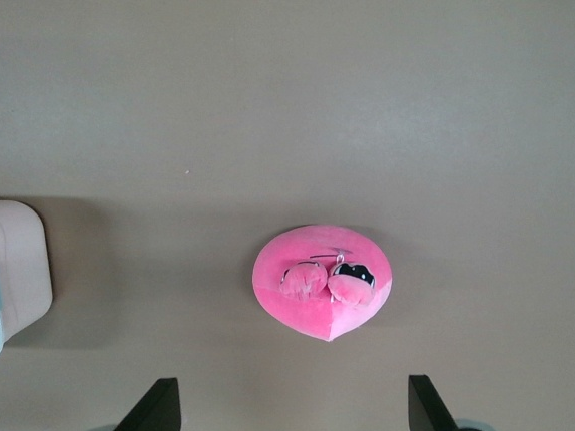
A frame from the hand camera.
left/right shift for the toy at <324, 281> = 1.8 cm to the right
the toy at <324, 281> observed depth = 44.1 cm
